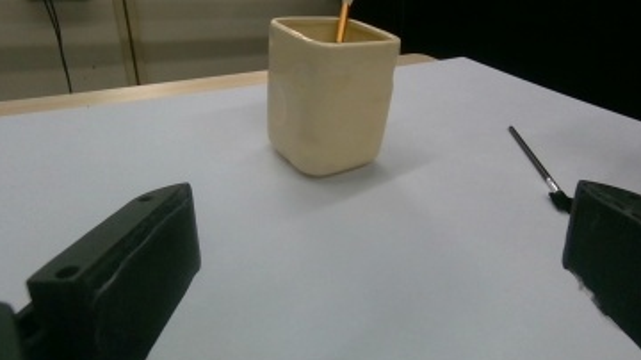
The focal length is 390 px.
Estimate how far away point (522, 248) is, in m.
0.273
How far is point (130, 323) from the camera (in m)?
0.063
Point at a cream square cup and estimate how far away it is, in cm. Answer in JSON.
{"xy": [330, 77], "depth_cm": 26.4}
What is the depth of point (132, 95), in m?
0.464
